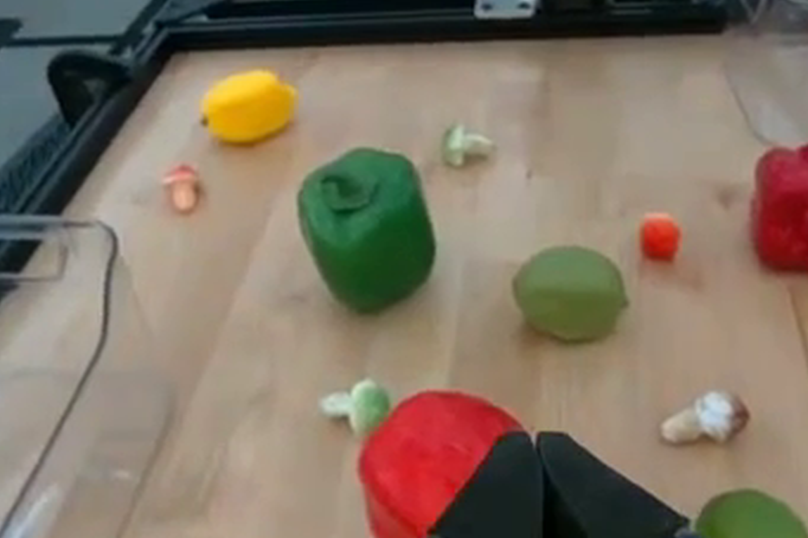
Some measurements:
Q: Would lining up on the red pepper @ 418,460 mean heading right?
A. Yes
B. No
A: B
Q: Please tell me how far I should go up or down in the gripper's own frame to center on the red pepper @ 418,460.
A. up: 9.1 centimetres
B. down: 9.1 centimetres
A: B
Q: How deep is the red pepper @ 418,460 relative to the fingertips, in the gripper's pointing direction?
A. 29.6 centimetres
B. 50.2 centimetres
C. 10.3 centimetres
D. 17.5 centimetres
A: D
